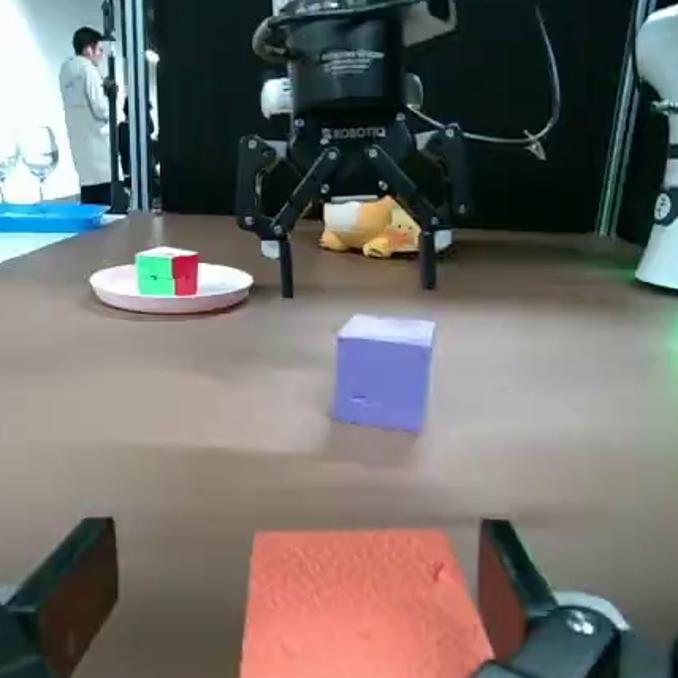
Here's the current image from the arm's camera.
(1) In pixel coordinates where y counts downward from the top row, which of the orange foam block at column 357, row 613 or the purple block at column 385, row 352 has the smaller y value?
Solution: the purple block
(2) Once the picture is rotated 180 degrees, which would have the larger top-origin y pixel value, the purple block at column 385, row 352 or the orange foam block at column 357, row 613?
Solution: the purple block
